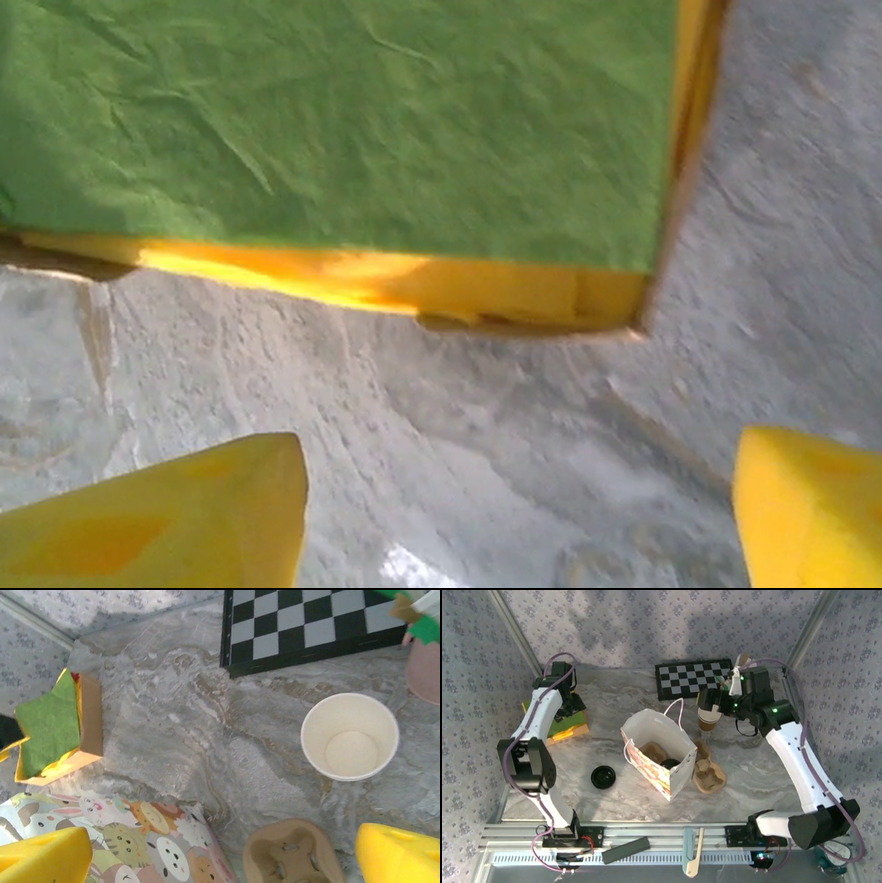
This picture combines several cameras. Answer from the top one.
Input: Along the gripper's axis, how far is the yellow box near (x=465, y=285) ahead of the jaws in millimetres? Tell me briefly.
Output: Looks like 93 mm.
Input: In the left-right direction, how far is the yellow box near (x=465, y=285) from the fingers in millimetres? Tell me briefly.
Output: Just about 14 mm to the left.
